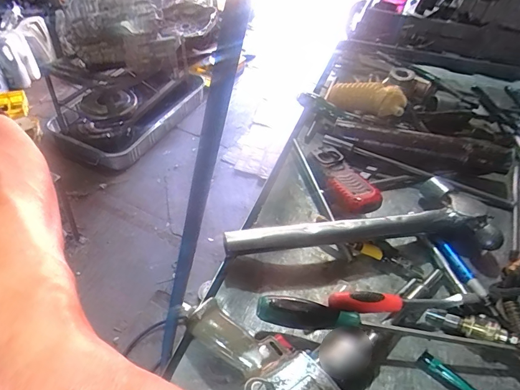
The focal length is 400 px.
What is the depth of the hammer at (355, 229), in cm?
55.7
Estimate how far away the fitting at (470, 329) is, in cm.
48.2
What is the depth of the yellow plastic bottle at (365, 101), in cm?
70.6
